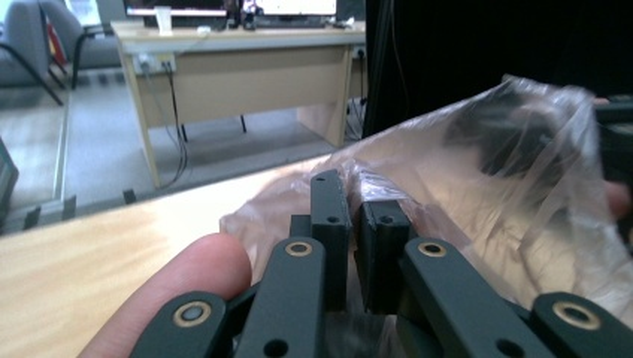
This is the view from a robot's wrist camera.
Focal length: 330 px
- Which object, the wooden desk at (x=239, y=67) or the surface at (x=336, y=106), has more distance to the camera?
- Probably the surface at (x=336, y=106).
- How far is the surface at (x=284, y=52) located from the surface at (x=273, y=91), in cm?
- The distance is about 20.9 centimeters.
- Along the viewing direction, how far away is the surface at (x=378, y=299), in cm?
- Depth: 8.3 centimeters.
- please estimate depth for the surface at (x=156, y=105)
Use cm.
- I'd say 147.9 centimeters.
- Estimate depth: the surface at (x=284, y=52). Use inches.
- 66.2 inches.
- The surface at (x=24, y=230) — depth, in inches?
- It's 53.6 inches away.
